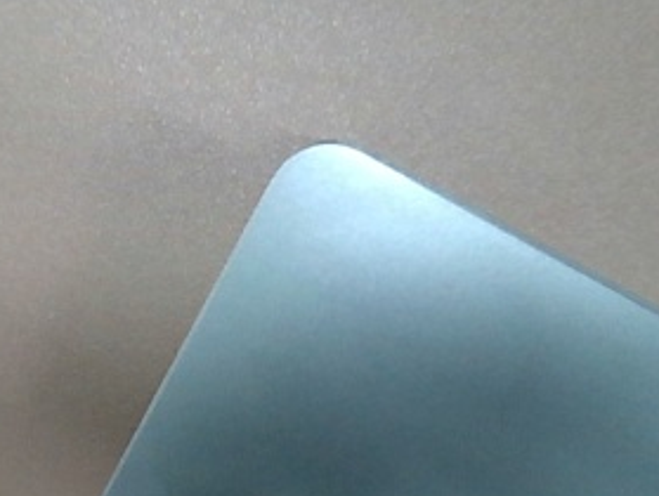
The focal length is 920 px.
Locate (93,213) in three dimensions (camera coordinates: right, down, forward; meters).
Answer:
(-0.048, -0.007, 0.183)

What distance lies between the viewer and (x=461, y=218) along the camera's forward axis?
18.1 centimetres

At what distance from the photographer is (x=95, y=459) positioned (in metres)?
0.185

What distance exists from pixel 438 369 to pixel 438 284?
0.054 feet

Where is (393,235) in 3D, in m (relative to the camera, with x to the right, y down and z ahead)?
(0.012, -0.002, 0.180)

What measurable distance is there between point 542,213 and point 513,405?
0.037 meters

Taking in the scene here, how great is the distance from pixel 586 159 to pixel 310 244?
54 mm

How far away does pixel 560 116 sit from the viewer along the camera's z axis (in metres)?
0.185

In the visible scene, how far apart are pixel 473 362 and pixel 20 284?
0.303ft

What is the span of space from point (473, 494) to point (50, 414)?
0.286 ft

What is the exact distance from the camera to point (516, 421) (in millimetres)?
181

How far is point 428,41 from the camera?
0.184m

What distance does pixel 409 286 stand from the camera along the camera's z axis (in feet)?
0.592

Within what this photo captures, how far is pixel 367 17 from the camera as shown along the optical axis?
0.184 meters

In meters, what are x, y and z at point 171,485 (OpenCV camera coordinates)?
(-0.032, 0.048, 0.180)

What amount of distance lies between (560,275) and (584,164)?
0.072 ft

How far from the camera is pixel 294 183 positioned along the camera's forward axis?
0.589 feet

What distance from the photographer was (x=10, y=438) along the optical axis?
18.4 cm
